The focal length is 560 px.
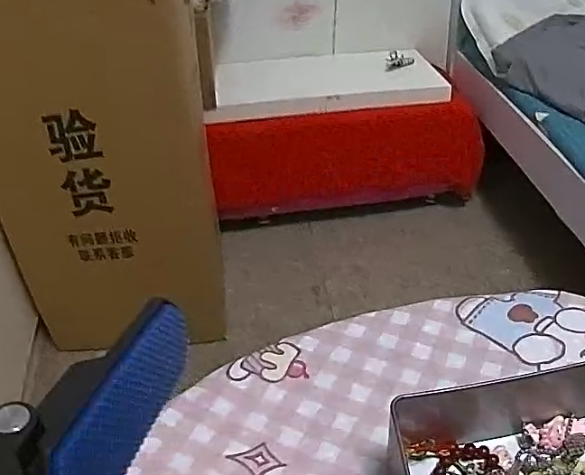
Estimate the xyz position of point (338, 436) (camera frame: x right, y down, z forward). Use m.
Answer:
(0.022, 0.119, 0.319)

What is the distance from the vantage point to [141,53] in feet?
2.846

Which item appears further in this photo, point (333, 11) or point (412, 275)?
point (333, 11)

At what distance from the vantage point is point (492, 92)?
139.1cm

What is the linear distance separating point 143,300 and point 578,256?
1135 mm

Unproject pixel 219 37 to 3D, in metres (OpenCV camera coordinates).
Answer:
(-0.228, -0.572, 1.556)

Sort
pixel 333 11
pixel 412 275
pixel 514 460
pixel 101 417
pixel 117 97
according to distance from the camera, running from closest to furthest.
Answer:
1. pixel 101 417
2. pixel 514 460
3. pixel 117 97
4. pixel 412 275
5. pixel 333 11

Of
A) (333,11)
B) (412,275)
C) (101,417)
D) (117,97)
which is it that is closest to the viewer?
(101,417)

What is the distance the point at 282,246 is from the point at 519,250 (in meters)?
0.656

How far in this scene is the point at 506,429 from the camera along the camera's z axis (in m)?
0.293

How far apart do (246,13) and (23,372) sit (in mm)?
1128

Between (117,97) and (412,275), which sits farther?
(412,275)

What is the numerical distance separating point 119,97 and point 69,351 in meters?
0.672

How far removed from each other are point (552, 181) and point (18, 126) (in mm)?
1117

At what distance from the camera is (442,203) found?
1639 mm

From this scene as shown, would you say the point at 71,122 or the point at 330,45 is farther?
the point at 330,45

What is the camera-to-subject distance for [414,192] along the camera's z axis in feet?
5.094

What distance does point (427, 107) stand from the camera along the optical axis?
1.387m

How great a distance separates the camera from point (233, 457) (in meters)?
0.312

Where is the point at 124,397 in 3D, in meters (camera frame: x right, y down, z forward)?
(-0.031, 0.029, 0.094)

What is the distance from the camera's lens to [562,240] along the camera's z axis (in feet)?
4.831

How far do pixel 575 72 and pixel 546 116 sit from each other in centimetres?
15.3

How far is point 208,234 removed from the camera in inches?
45.61
